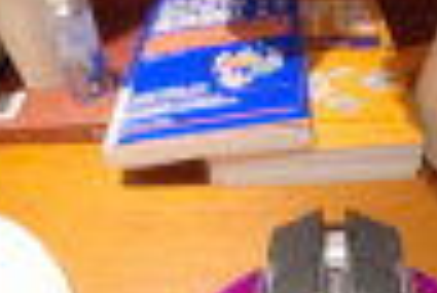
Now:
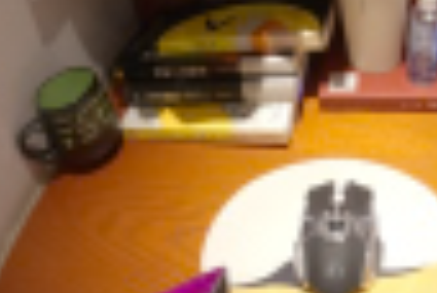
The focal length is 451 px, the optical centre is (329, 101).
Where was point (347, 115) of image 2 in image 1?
[12, 150]
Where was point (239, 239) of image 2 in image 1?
out of view
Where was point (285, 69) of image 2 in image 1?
out of view
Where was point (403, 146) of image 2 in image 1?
[51, 196]
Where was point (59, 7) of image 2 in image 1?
out of view
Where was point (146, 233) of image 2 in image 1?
out of view
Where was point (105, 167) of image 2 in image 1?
out of view
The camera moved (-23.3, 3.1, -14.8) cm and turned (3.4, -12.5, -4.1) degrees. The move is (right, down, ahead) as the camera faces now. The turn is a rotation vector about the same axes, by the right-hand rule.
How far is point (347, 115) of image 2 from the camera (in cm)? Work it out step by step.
Match in image 1: (12, 150)
Lens distortion: too large to triangulate
Depth by eye: about 52.8 cm
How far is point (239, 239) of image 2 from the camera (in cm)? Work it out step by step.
Match in image 1: out of view, so can't triangulate
Depth by eye: about 39.7 cm
